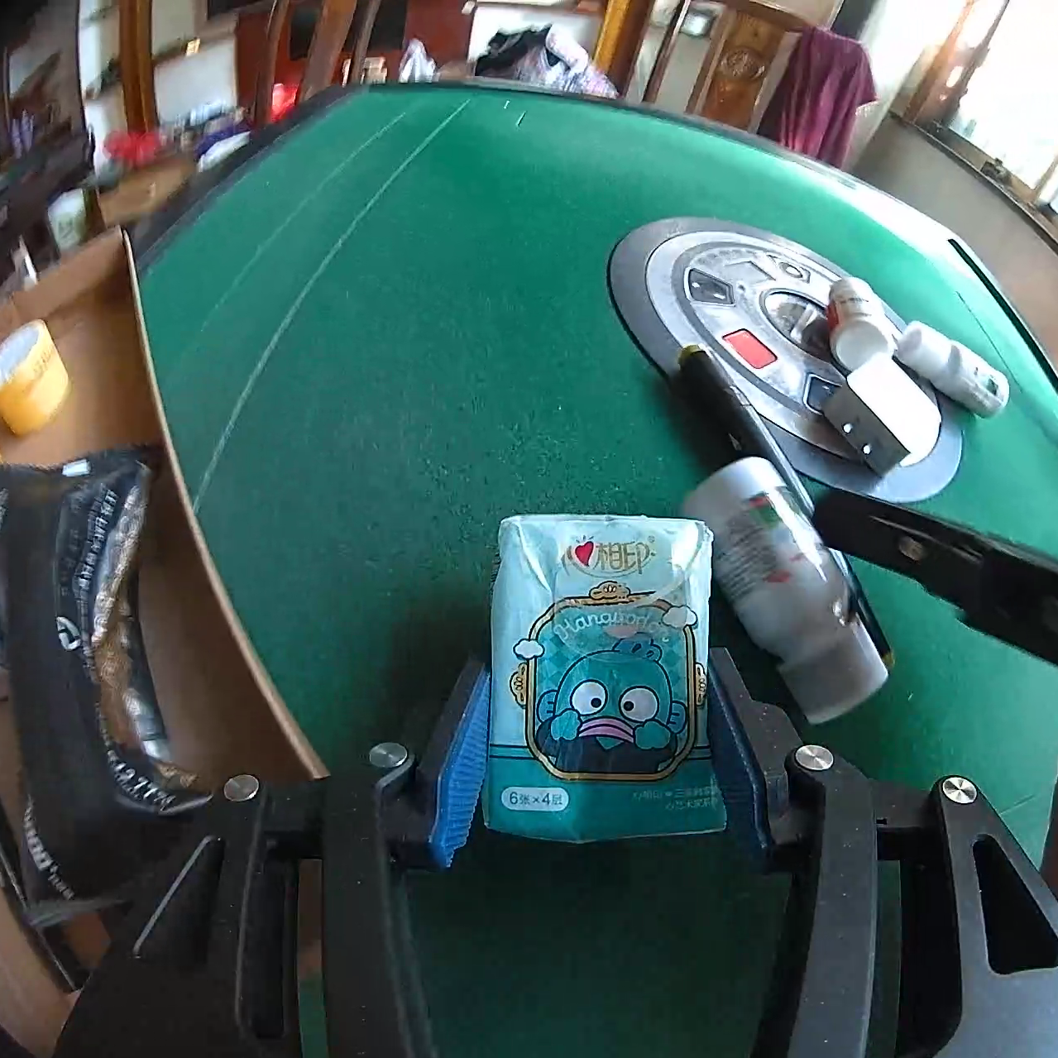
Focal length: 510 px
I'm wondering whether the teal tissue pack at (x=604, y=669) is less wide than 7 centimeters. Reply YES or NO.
YES

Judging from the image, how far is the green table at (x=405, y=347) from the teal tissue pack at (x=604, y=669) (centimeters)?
15.4 centimeters

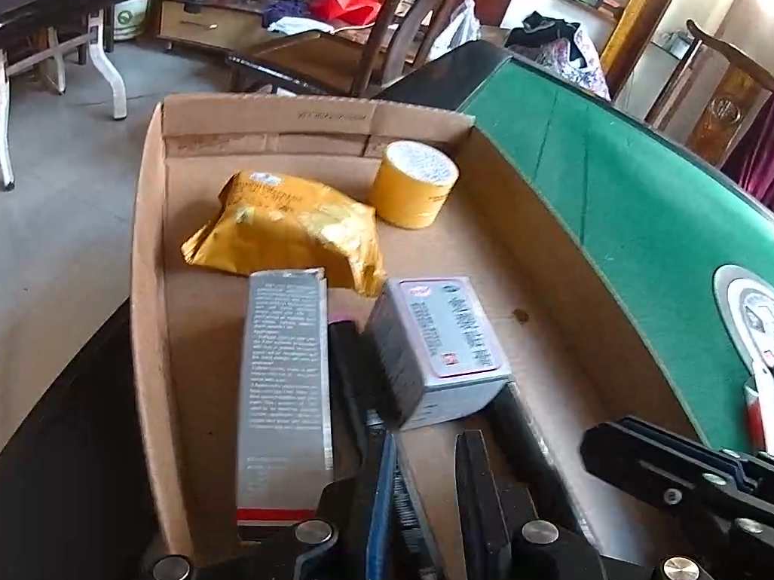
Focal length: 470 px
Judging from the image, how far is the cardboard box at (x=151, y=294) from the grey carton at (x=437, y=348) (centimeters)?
10.5 centimeters

